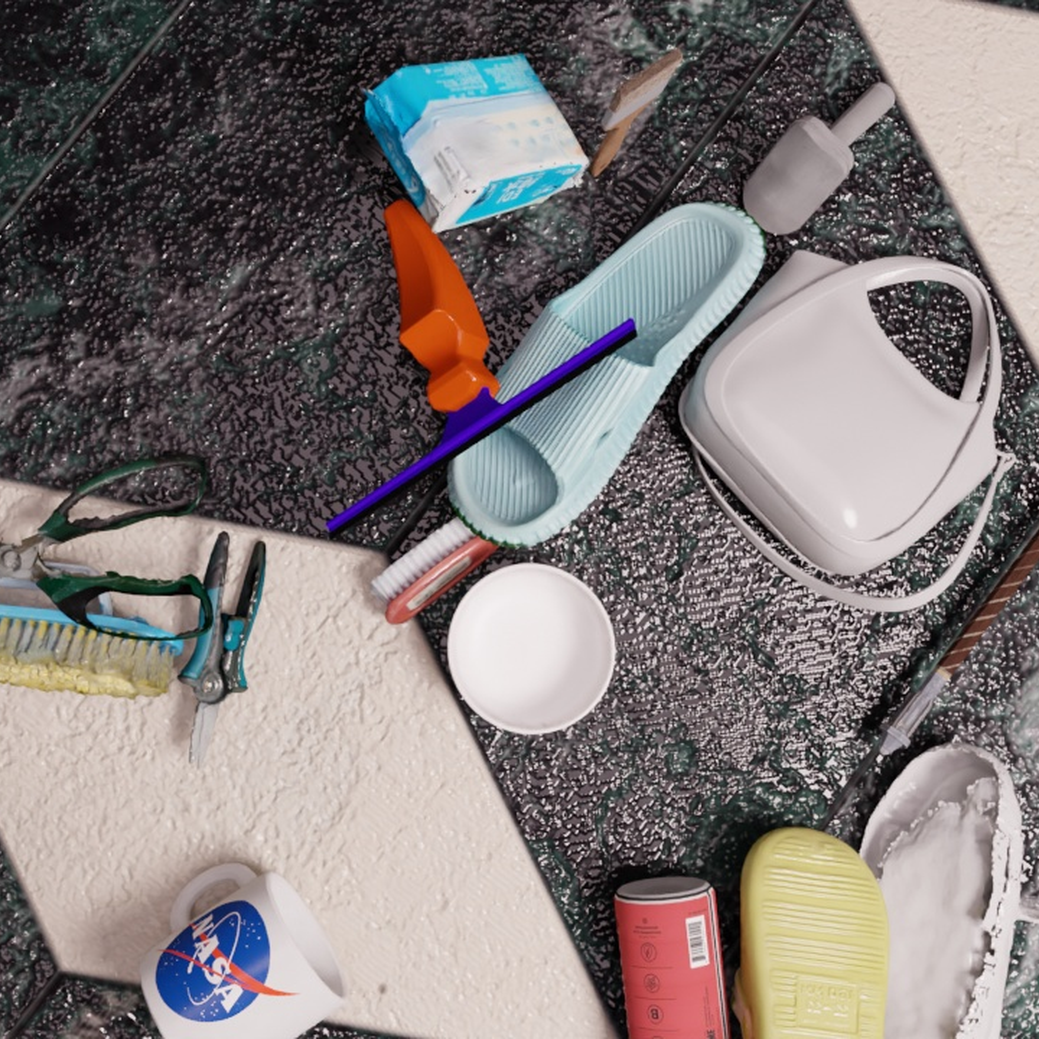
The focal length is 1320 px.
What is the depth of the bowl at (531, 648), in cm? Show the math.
Edge pixels: (531, 562), (531, 734)
Actual size ≈ 10.9 cm
Size in pixels = 734 − 562 = 172 px
Distance = focal length × actual size / size in pixels = 1320 × 10.9 / 172 = 83.7 cm
